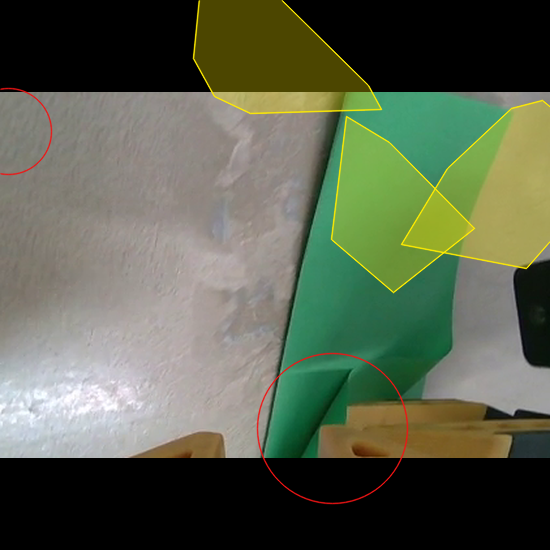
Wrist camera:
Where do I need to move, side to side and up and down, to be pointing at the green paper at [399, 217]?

Right 4.5 centimetres and up 1.0 centimetres

